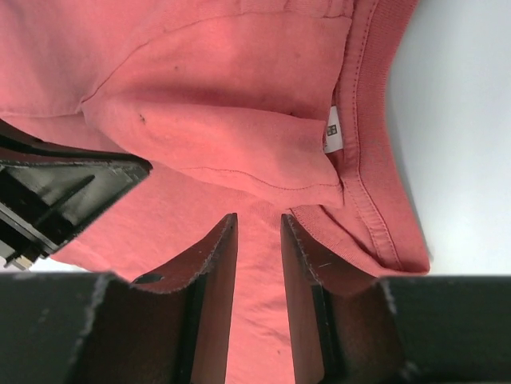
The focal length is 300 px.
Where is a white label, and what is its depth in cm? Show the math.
Position in the image: (334, 128)
Opposite edges: (333, 106), (333, 151)
Size in pixels = 151 - 106 = 45 px
Actual size ≈ 2.5 cm
Distance = focal length * actual size / size in pixels = 300 * 2.5 / 45 = 16.7 cm
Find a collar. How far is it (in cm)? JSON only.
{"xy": [366, 161], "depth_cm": 16.3}
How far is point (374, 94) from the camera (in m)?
0.148
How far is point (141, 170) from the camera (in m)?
0.237
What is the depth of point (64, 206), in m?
0.220
